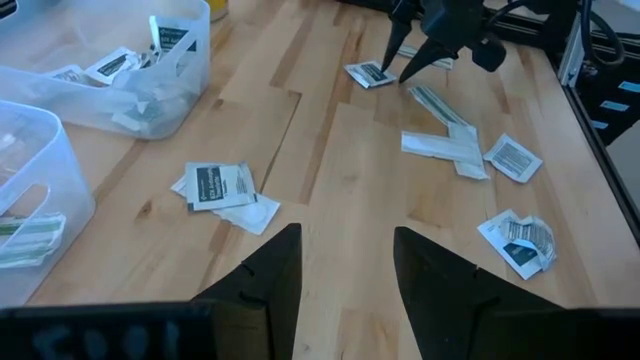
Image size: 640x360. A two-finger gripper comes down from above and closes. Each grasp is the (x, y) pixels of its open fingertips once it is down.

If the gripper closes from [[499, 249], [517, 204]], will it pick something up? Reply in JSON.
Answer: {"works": false, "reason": "slips"}

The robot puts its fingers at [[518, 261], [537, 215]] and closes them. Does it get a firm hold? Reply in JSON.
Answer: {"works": true}

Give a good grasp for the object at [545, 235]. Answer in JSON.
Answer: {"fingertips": [[507, 267], [547, 213]]}

